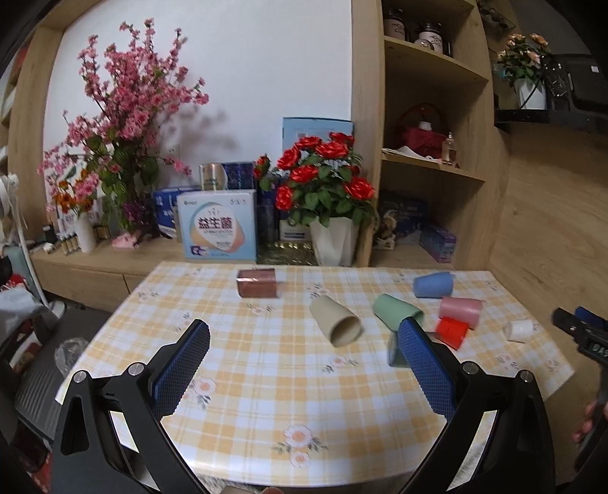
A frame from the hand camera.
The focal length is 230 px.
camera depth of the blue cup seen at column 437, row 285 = 54 centimetres
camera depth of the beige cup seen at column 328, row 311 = 44 centimetres
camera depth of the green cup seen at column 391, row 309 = 45 centimetres
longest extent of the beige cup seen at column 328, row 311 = 12 centimetres
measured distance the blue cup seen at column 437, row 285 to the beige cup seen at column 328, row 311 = 33 centimetres
